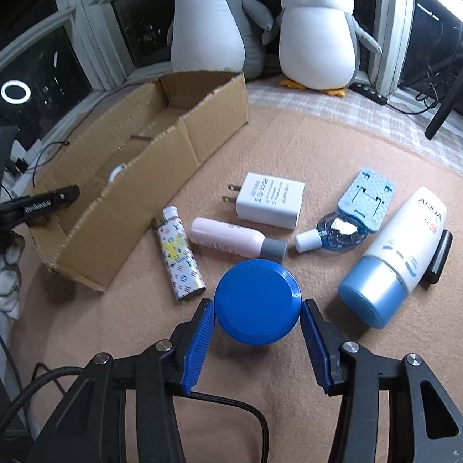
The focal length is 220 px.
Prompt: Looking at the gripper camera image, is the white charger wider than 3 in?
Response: No

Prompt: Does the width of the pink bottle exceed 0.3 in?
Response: Yes

